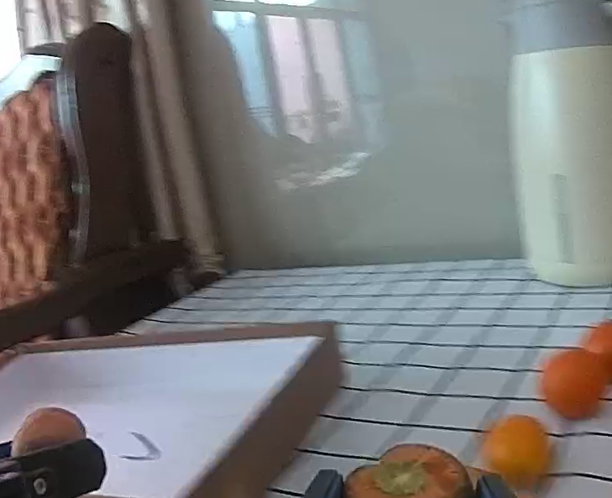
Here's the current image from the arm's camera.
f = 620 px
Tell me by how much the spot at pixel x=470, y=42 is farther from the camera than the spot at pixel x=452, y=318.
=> 145 mm.
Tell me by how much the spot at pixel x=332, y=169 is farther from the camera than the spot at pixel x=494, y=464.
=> 543 mm.
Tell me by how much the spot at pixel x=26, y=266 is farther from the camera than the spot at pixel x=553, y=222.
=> 325 mm.
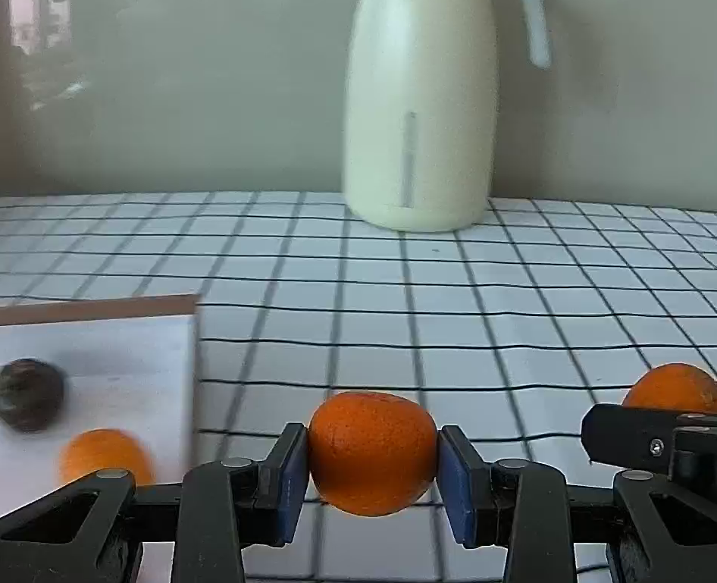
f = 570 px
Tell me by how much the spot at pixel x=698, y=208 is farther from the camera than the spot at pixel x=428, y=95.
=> 171 mm.
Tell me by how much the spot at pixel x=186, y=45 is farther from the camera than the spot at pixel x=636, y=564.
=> 474 mm.
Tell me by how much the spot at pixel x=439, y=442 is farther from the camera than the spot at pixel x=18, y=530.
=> 63 mm.
